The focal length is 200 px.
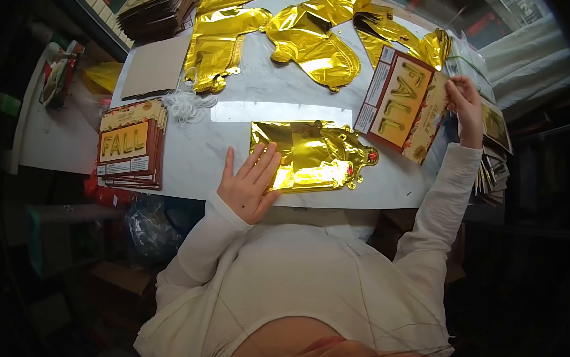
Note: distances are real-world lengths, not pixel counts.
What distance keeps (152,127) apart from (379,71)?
18.89 inches

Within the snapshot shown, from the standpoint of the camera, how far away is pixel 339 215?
0.532m

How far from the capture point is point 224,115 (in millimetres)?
1993

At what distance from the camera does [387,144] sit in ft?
1.208

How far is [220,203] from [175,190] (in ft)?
0.363

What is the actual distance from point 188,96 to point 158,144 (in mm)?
120

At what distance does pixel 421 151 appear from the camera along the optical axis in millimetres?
330

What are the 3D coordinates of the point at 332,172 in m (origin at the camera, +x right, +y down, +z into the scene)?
(0.090, -0.012, 0.376)

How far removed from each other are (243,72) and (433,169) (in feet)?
1.637

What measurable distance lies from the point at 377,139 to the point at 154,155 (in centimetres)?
46.5

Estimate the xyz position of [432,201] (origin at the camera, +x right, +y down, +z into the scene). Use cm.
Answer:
(29.2, 4.9, 31.8)

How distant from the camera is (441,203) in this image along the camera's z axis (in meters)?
0.295

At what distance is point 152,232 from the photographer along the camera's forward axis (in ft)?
2.147

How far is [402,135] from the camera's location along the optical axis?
34.1cm

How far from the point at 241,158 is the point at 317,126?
0.524 feet

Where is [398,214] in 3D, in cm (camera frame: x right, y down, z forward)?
(49.3, 15.7, 76.1)

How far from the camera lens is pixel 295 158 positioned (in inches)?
15.05

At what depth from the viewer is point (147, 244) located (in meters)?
0.664
